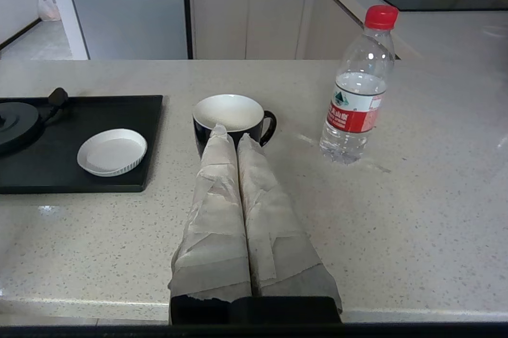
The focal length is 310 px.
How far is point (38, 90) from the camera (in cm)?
61.5
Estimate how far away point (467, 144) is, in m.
0.478
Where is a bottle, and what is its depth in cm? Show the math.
Position in the image: (356, 90)
Edge pixels: (336, 75), (385, 90)
Apparent size = sqrt((385 - 336)**2 + (90 - 75)**2) = 51 px
Actual size ~ 5.9 cm
Depth = focal length * actual size / apparent size = 310 * 5.9 / 51 = 35.9 cm
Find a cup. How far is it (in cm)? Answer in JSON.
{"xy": [231, 116], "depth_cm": 42.1}
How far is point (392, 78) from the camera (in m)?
0.629
